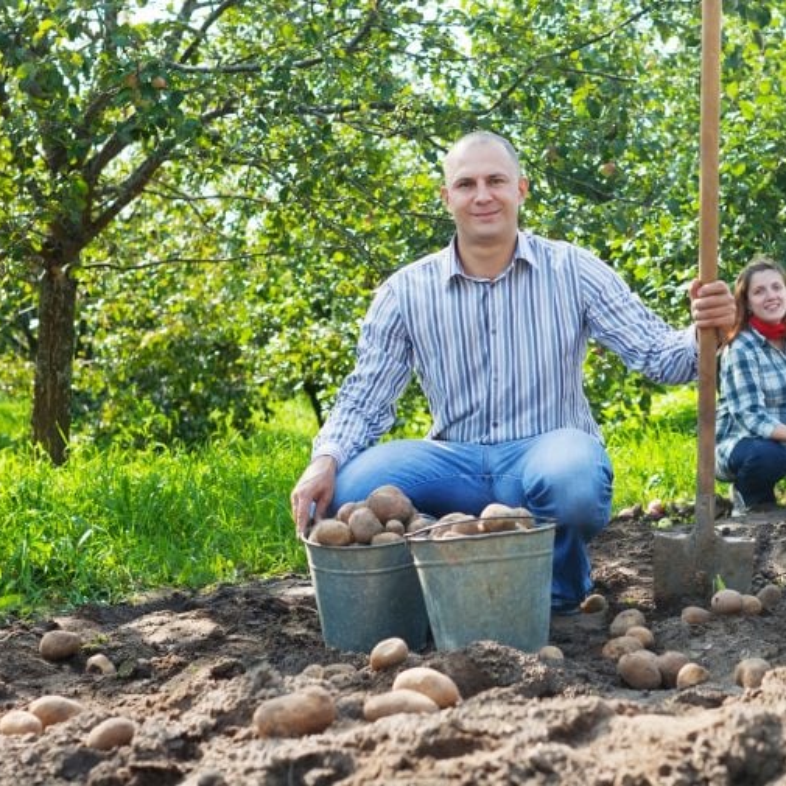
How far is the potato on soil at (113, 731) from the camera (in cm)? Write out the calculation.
Edge pixels: (84, 741), (136, 725)
Real size ≈ 10.2 cm
Size in the image = √((136 − 84)² + (741 − 725)²) = 54 px
Focal length ≈ 1440 px
Distance from the camera = focal length × real size / size in the image = 1440 × 10.2 / 54 = 272.0 cm
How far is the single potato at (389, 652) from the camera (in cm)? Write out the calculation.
Edge pixels: (368, 663), (407, 645)
Real size ≈ 9.2 cm
Size in the image = √((407 − 368)² + (663 − 645)²) = 43 px
Distance from the camera = focal length × real size / size in the image = 1440 × 9.2 / 43 = 308.1 cm
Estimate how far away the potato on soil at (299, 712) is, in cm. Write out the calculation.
Edge pixels: (252, 724), (336, 705)
Real size ≈ 15.6 cm
Size in the image = √((336 − 252)² + (724 − 705)²) = 86 px
Distance from the camera = focal length × real size / size in the image = 1440 × 15.6 / 86 = 261.2 cm
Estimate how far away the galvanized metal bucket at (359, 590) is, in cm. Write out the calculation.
Edge pixels: (314, 597), (423, 597)
Real size ≈ 26.3 cm
Size in the image = 423 − 314 = 109 px
Distance from the camera = focal length × real size / size in the image = 1440 × 26.3 / 109 = 347.4 cm
